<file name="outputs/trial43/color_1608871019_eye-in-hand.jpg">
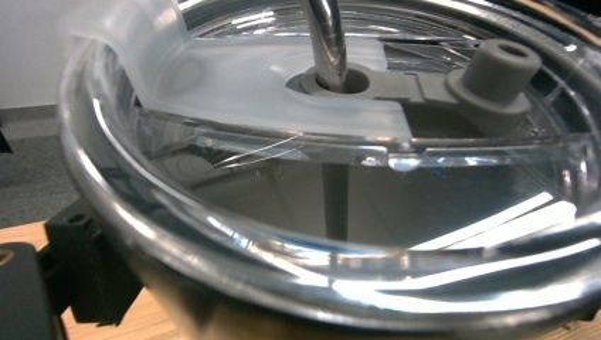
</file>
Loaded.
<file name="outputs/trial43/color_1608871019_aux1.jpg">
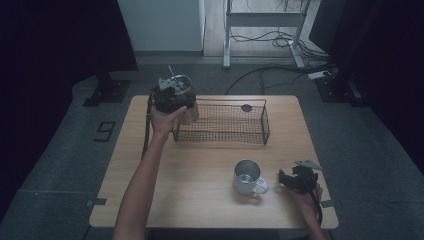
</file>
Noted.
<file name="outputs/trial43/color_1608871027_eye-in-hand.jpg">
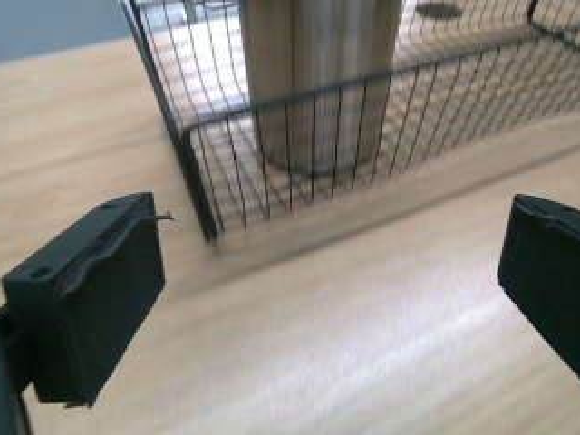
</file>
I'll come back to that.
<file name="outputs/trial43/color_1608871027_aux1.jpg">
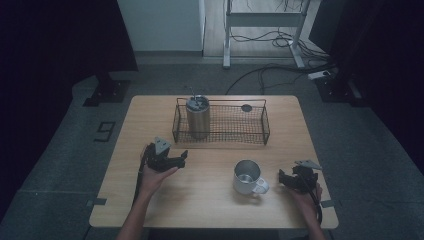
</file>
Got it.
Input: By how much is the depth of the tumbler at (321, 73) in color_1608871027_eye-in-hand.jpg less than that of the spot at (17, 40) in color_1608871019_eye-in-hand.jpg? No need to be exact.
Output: 1.0 m
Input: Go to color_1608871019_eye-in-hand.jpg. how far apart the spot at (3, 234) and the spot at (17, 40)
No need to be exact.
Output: 1.4 m
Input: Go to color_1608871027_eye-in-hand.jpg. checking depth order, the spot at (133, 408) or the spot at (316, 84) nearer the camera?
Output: The spot at (133, 408)
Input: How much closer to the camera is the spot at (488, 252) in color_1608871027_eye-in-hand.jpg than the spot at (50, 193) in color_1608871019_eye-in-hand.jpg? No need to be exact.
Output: 0.9 m
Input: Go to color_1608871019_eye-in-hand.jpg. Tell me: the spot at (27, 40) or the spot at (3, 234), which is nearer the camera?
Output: The spot at (3, 234)
